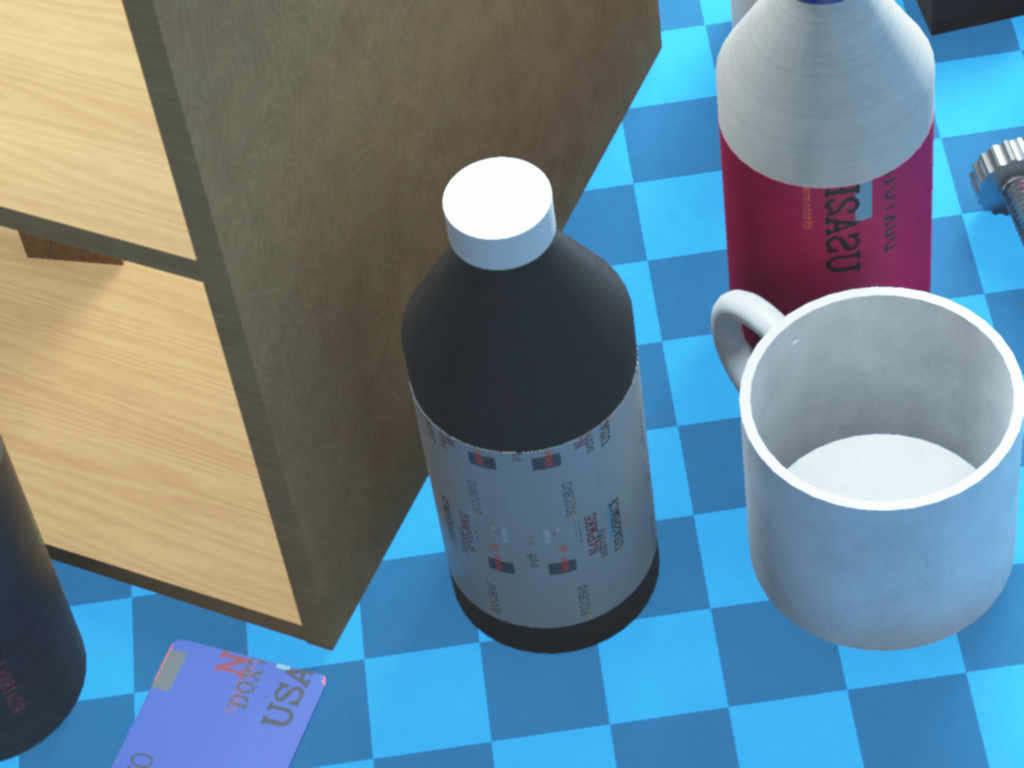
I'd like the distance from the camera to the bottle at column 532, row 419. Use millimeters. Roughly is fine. Approx. 801 millimetres.
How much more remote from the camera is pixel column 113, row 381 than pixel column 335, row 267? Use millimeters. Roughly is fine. Approx. 146 millimetres.
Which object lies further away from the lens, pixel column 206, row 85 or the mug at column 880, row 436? The mug at column 880, row 436.
